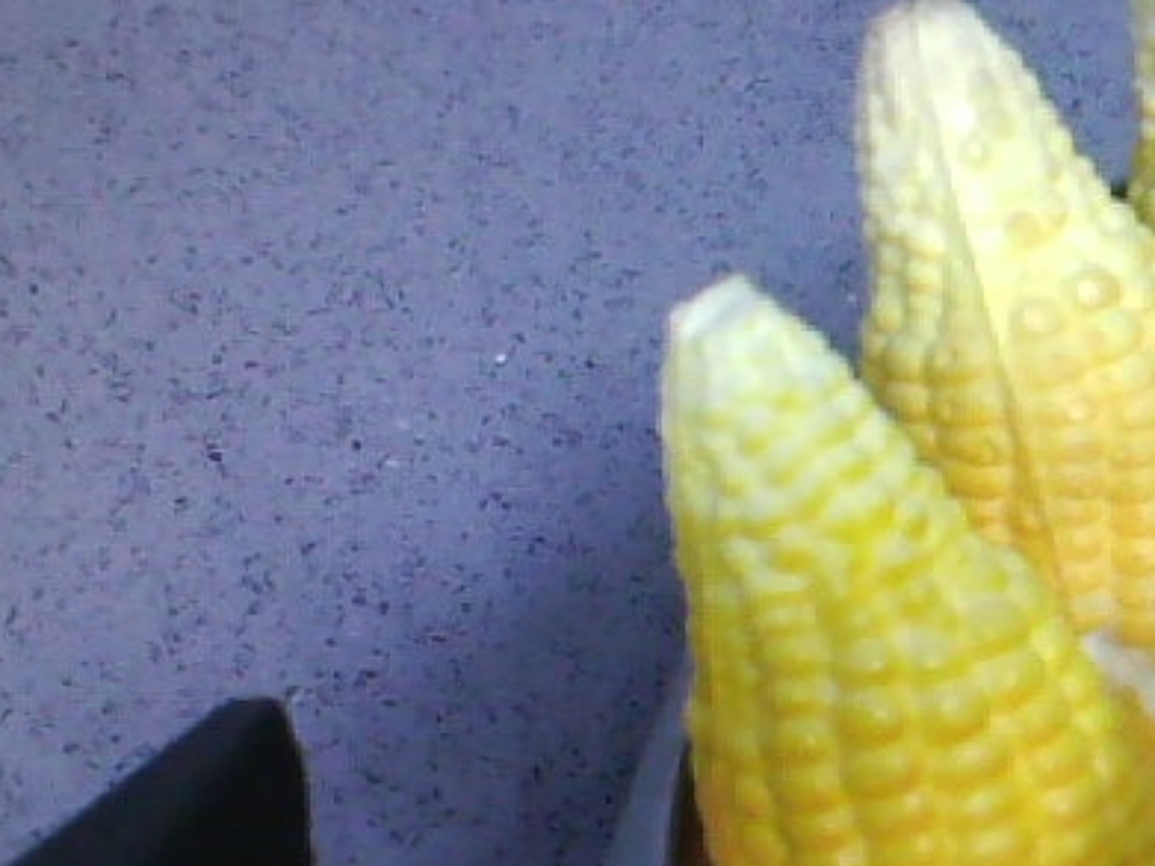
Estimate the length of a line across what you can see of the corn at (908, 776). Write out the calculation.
Actual size ~ 4.0 cm
Opposite edges: (713, 858), (1109, 694)
Size in pixels = sqrt((1109 - 713)**2 + (858 - 694)**2) = 429 px
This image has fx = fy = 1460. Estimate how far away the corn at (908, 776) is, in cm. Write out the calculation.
Distance from the camera = focal length * actual size / size in pixels = 1460 * 4.0 / 429 = 13.6 cm
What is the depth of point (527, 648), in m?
0.310
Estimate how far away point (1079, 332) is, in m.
0.156
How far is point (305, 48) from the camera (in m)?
0.383
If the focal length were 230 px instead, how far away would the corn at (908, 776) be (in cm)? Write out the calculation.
Distance from the camera = focal length * actual size / size in pixels = 230 * 4.0 / 429 = 2.1 cm
